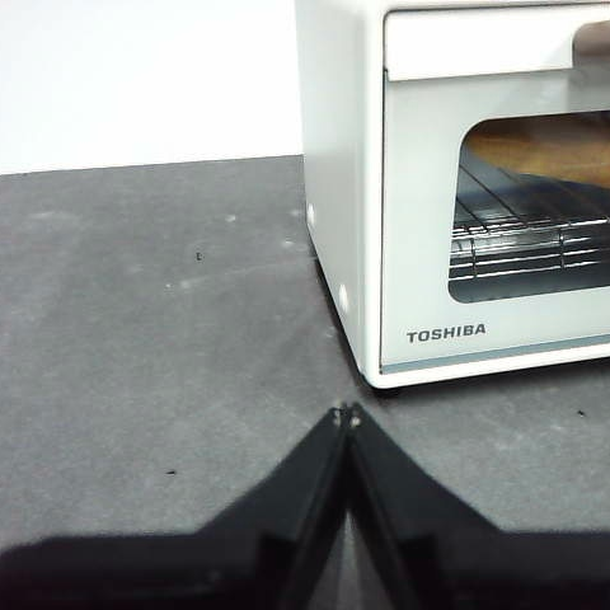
how much to move the arm left or right and up or down so it lines up with the oven located at (465, 134) Right by 4.8 centimeters, up by 5.4 centimeters.
How far past the fingertips, in the pointing direction, is the oven located at (465, 134)? 14.1 centimeters.
